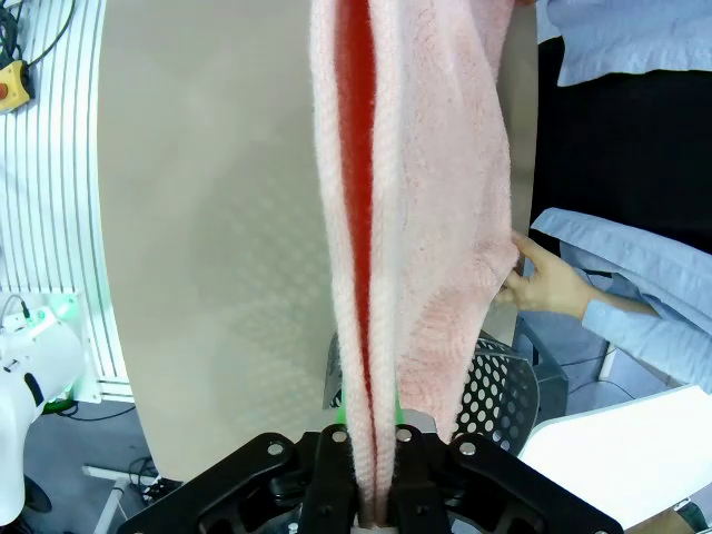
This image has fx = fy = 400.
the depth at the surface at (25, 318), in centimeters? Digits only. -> 58.0
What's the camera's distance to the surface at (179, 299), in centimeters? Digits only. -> 50.8
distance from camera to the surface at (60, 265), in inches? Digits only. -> 23.7
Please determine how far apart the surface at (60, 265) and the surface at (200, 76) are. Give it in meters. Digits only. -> 0.459
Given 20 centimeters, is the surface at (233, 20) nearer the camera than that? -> no
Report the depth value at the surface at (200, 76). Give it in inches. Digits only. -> 16.9
